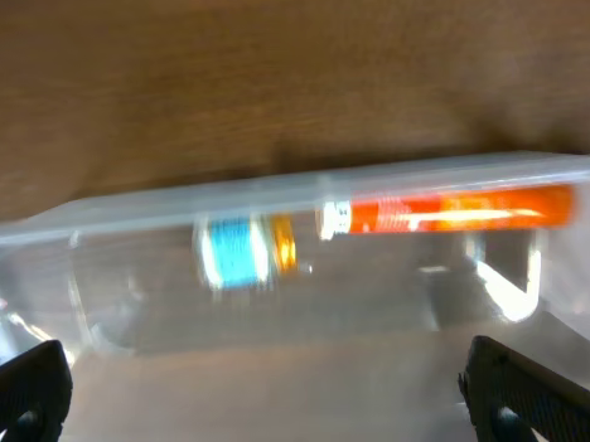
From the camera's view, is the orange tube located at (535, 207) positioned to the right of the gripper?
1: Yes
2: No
1

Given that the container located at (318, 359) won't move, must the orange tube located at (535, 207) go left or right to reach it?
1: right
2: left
2

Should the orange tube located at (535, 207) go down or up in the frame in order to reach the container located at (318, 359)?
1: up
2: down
2

